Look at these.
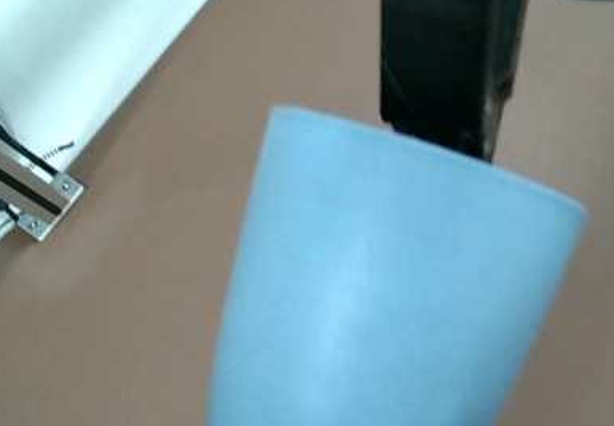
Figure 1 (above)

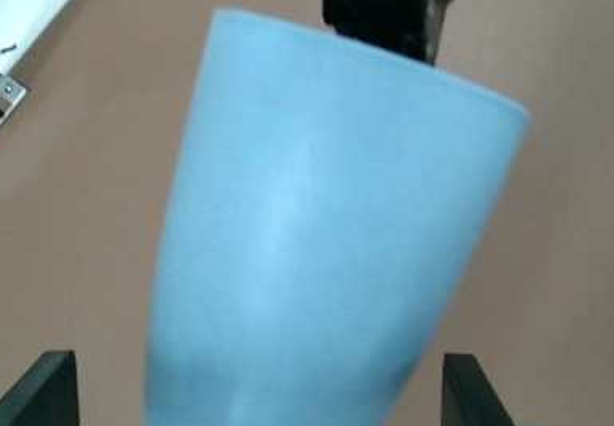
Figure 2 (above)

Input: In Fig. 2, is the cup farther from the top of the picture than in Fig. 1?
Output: No
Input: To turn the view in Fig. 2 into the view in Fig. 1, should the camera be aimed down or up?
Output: Up
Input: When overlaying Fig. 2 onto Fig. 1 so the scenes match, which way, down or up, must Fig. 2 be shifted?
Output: Down
